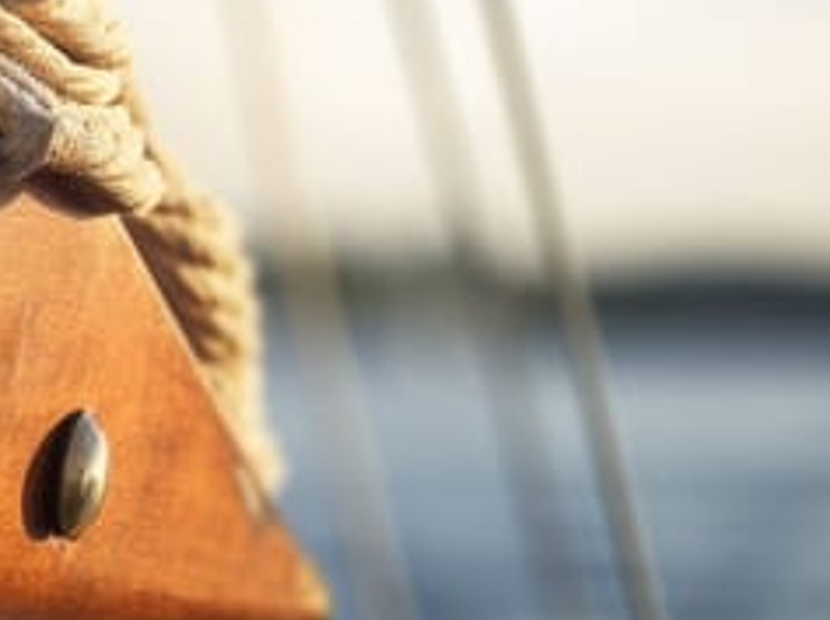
1. Tell me how far into the scene the metal bolt located at (x=78, y=474) sits, measured from the camera. I need it in centimeters.
94.7 centimetres
2. what is distance of the surface at (x=12, y=292) to the camera
I need it in centimeters.
93.6 centimetres
3. The surface at (x=1, y=408) — depth in centimeters?
93.1 centimetres
4. Give me the range from the camera to the surface at (x=159, y=366). I need it in centimeters.
100.1 centimetres
5. How far back from the lens is the surface at (x=89, y=78) in centimeters?
97.9 centimetres
